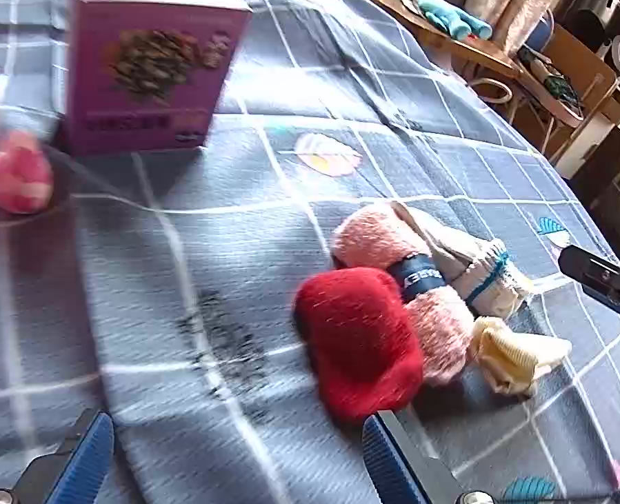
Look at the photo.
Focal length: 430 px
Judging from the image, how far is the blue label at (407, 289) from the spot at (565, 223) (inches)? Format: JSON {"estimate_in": 16.3}
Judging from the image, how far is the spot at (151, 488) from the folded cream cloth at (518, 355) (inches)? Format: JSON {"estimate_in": 7.8}
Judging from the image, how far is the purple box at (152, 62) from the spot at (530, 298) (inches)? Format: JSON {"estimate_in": 13.6}
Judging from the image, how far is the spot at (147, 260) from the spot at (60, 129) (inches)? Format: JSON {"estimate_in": 5.3}
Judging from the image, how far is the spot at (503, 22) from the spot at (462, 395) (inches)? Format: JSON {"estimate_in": 61.3}
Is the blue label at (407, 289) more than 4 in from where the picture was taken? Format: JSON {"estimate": true}
